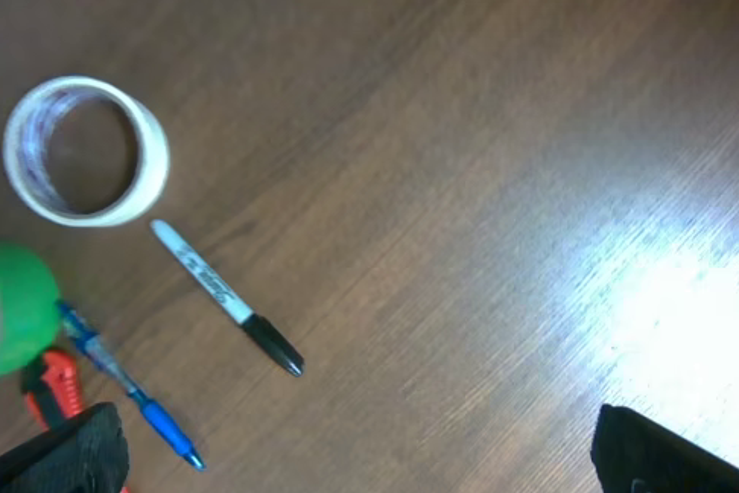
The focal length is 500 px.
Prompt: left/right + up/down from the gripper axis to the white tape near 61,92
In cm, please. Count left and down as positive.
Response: (18.8, -3.4)

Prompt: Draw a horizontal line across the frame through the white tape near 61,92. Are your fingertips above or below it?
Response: below

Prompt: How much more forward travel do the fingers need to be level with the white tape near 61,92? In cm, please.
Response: 24.2

